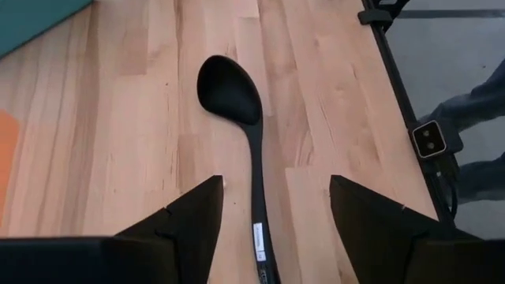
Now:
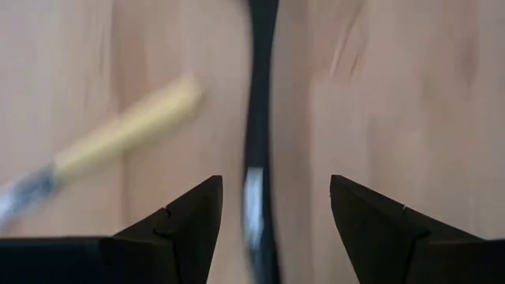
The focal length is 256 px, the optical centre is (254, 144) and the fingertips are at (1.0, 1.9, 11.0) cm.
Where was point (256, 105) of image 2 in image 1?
[256, 174]
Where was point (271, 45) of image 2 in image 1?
[261, 146]
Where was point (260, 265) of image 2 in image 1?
[267, 282]
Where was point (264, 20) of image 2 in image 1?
[255, 134]
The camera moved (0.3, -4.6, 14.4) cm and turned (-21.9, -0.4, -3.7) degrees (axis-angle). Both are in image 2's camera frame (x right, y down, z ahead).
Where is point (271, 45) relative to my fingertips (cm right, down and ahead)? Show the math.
In image 1: (261, 146)
Lens distortion: small
Corrected for the turn = (261, 146) rotated by (21.9, 0.4, 3.7) degrees = (267, 44)
Shift in x = 267 - 271 = -4 px, too small to triangulate
Depth ~ 18.0 cm
Right of the camera = (x - centre x) * depth / focal length = (271 - 254) * 18.0 / 256 = 1.2 cm
Down from the camera = (y - centre y) * depth / focal length = (45 - 144) * 18.0 / 256 = -7.0 cm
Offset = (right, down, depth) - fingertips = (1.2, -7.0, 18.0) - (1.0, 1.9, 11.0) = (0.2, -8.9, 7.0) cm
Would the fingertips close on that exact spot? no
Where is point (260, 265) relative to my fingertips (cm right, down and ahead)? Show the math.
In image 1: (267, 282)
Lens distortion: small
Corrected for the turn = (267, 282) rotated by (21.9, 0.4, 3.7) degrees = (262, 173)
Shift in y = 173 - 265 = -92 px
Pixels from centre = 173 - 144 = 29 px
Depth = (focal length * move down - pixels from centre * move ahead) / shift = (256 * (-4.6) - 29 * 14.4) / (-92) = (-1177.6 - 417.6) / (-92) = -1595.2 / (-92) = 17.3 cm
Right of the camera = (x - centre x) * depth / focal length = (260 - 254) * 17.3 / 256 = 0.4 cm
Down from the camera = (y - centre y) * depth / focal length = (265 - 144) * 17.3 / 256 = 8.2 cm
Offset = (right, down, depth) - fingertips = (0.4, 8.2, 17.3) - (1.0, 1.9, 11.0) = (-0.6, 6.3, 6.3) cm
Would the fingertips close on that exact spot? no
